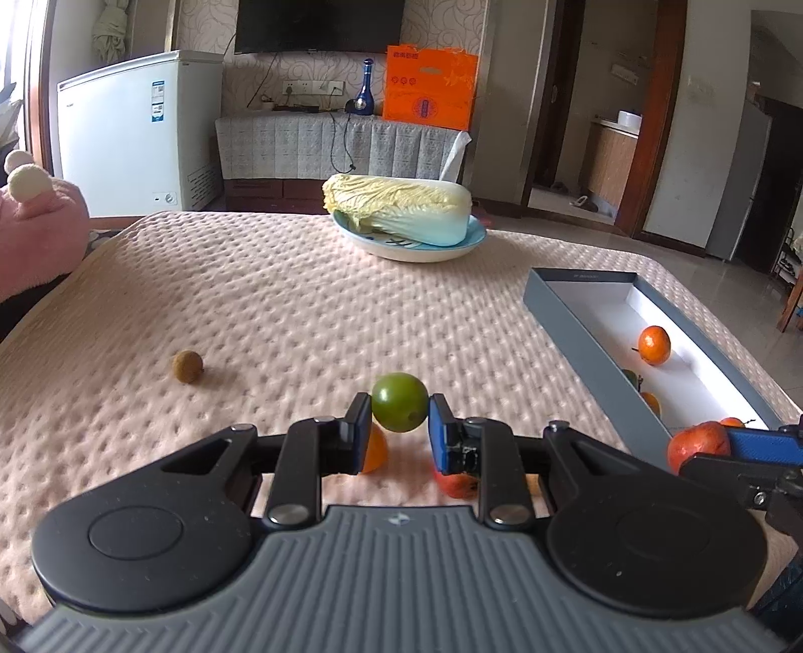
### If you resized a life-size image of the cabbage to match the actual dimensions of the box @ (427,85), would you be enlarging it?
yes

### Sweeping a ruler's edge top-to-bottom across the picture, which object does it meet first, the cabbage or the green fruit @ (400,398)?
the cabbage

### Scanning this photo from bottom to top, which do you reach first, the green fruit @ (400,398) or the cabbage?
the green fruit

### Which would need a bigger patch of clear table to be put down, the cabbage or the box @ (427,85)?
the box

